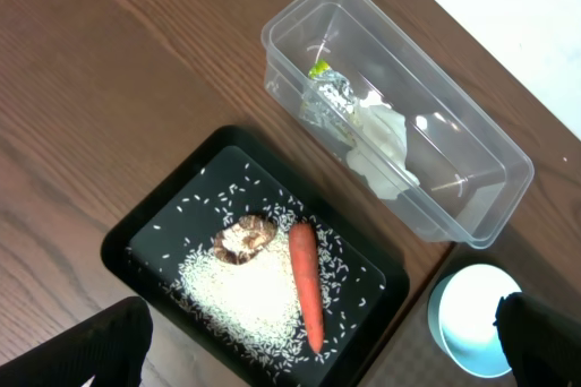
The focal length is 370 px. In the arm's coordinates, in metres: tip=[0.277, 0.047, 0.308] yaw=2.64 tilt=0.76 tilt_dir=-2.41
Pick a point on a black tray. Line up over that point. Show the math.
Black tray: pixel (143, 246)
Where the gripper would land: (234, 286)
Error right in the image ~ -0.093 m
Error up in the image ~ 0.038 m
Image right, in the arm's axes = (cos(yaw), sin(yaw)) = (cos(2.64), sin(2.64)) = (-0.877, 0.481)
Image up, in the arm's axes = (-sin(yaw), cos(yaw)) = (-0.481, -0.877)
Move = error right * image right + error up * image up = -0.093 * (-0.877, 0.481) + 0.038 * (-0.481, -0.877) = (0.063, -0.078) m
New position = tip + move = (0.277, 0.047) + (0.063, -0.078) = (0.340, -0.031) m
Length of the move = sqrt(0.063**2 + (-0.078)**2) = 0.100 m
Lined up to begin with (within 0.02 m)? 0.100 >= 0.02, so no
